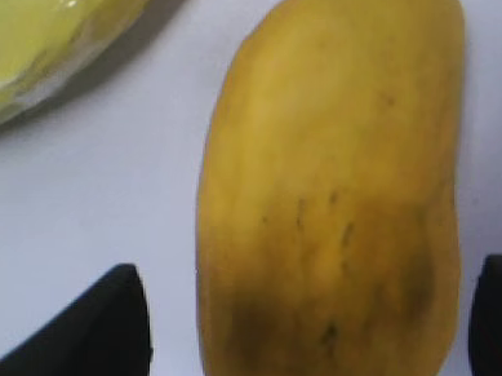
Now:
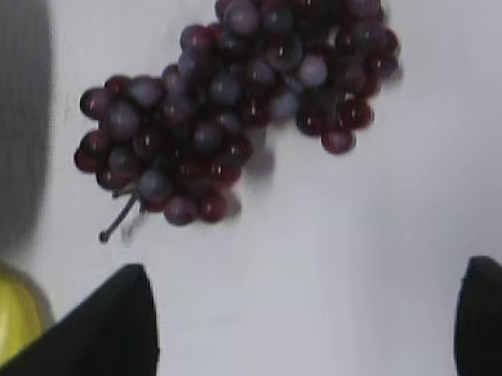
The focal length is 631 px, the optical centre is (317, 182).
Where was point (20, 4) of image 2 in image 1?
out of view
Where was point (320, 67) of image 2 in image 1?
out of view
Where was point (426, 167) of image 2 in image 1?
out of view
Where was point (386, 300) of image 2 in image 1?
out of view
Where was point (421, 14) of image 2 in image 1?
out of view
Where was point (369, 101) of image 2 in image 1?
out of view
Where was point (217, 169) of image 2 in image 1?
out of view
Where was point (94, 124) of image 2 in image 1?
out of view
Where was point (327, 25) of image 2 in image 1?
out of view
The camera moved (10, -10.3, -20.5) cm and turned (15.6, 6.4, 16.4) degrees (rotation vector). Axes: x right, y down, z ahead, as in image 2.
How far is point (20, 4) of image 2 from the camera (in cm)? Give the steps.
Match in image 1: out of view, so can't triangulate
Depth ≈ 33.7 cm
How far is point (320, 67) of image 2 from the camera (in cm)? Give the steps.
Match in image 1: out of view, so can't triangulate
Depth ≈ 30.1 cm
